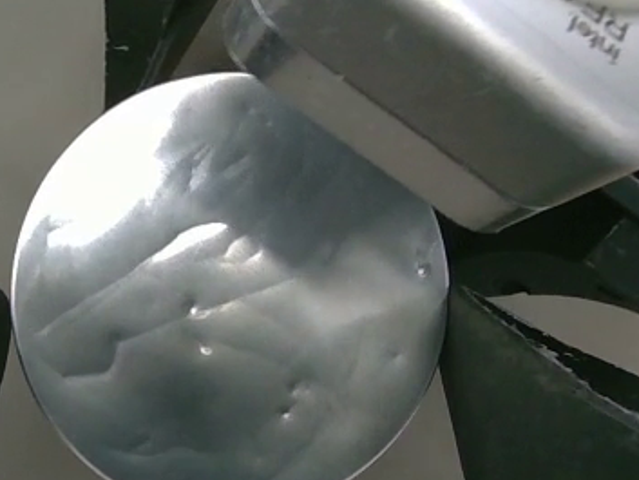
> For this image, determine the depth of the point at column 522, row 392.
The depth is 11.1 centimeters.
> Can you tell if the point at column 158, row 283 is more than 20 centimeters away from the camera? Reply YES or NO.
NO.
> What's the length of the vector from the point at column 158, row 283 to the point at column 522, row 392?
I get 6.3 centimeters.
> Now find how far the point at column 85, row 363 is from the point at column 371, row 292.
Looks like 5.5 centimeters.
